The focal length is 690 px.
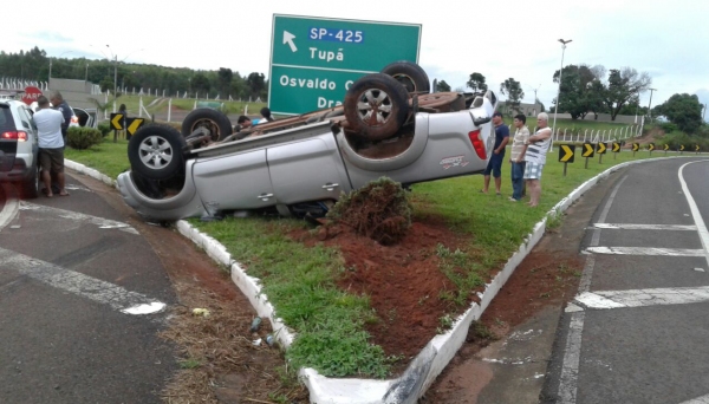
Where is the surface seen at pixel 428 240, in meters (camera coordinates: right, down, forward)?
(0.80, 0.42, 7.53)

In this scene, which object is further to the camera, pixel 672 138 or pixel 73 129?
pixel 672 138

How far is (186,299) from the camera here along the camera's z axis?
6027mm

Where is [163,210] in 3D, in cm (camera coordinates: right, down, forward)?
(-246, 11, 897)

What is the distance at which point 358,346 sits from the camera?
4.55 m

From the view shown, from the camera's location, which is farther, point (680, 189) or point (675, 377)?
point (680, 189)

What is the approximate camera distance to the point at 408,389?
413 cm

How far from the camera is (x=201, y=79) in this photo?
67312 mm

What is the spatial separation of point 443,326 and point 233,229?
3.70 metres

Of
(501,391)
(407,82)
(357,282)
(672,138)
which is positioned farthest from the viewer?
(672,138)

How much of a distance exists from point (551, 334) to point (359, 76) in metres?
6.85

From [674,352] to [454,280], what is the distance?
182 centimetres

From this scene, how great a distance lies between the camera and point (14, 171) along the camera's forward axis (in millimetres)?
10352

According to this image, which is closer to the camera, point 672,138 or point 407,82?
point 407,82

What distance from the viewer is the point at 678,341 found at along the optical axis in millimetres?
5582

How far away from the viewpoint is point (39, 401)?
4.00 meters

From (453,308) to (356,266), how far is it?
3.32 ft

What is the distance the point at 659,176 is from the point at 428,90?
18905 mm

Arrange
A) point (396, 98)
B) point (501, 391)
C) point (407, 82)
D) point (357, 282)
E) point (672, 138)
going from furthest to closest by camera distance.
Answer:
point (672, 138), point (407, 82), point (396, 98), point (357, 282), point (501, 391)

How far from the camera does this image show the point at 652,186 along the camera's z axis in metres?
20.6

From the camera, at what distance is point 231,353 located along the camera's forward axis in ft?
16.0

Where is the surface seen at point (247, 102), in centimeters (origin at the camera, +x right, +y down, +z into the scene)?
(-890, -831, 5781)

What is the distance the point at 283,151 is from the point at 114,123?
46.9 ft
